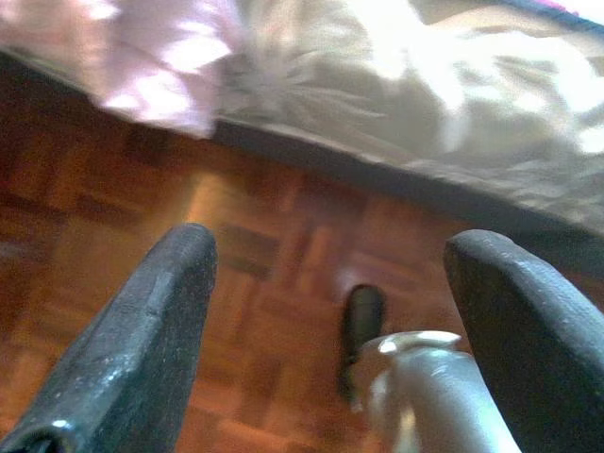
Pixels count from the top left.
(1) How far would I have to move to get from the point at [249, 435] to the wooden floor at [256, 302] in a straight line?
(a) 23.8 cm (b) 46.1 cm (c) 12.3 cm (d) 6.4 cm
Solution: a
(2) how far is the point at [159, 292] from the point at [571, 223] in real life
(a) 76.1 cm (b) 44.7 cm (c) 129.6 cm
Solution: b
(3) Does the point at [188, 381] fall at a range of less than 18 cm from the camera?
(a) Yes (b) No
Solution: a
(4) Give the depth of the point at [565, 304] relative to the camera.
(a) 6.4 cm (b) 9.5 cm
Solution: a
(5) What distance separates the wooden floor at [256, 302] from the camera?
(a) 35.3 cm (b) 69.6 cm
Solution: b
